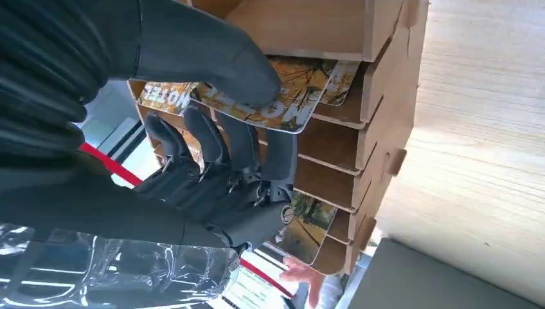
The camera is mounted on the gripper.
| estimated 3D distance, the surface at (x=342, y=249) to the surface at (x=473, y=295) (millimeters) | 299 |
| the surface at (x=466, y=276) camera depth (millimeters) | 389 |
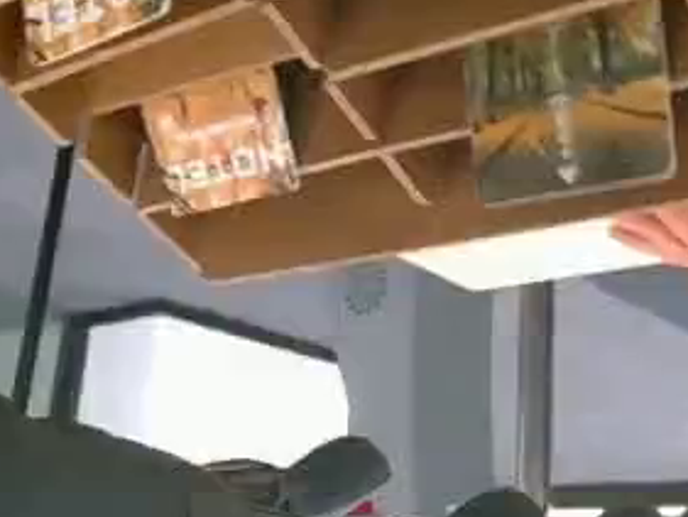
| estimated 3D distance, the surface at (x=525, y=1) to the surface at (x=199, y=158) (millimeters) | 125 |
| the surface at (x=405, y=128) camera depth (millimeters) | 283 |
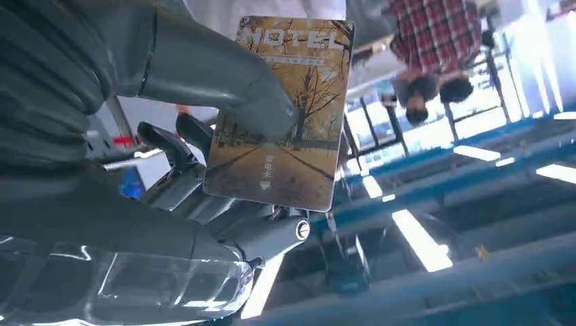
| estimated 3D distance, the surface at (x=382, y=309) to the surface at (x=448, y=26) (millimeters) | 1997 |
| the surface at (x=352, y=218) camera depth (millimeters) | 3937 |
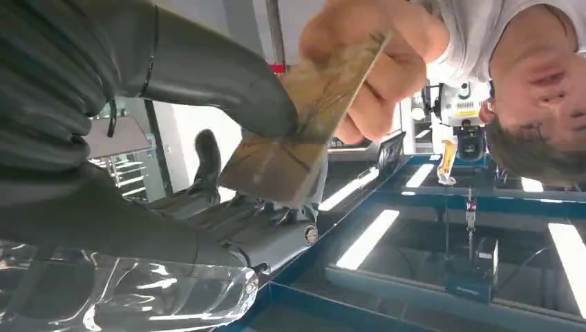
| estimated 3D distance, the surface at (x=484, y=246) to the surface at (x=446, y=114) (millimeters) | 839 |
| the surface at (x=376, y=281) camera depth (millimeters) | 2449 |
